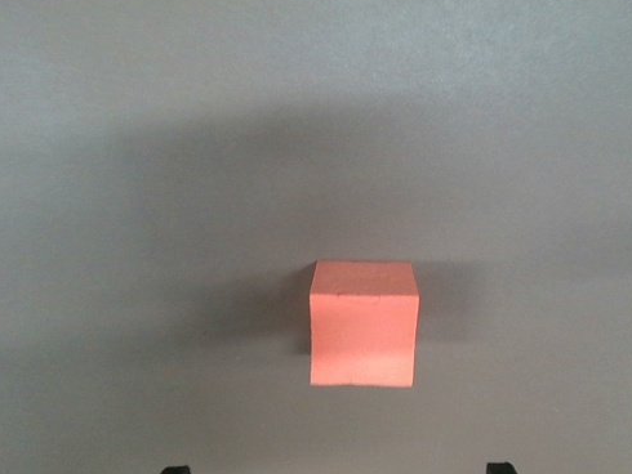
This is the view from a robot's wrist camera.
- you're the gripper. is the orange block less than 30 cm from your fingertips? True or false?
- true
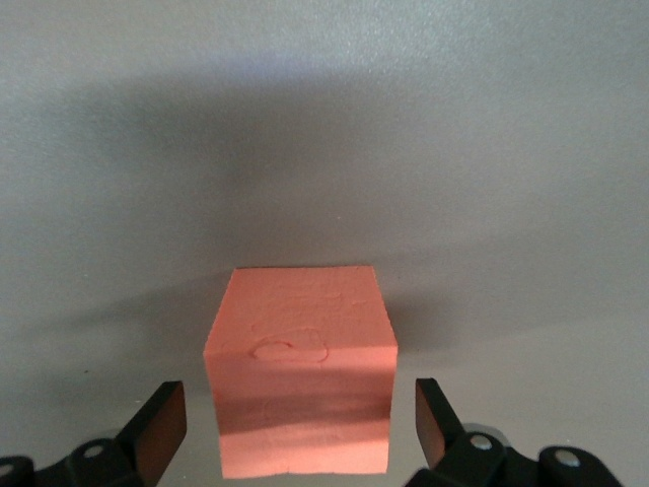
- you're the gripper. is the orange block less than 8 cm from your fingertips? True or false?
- true
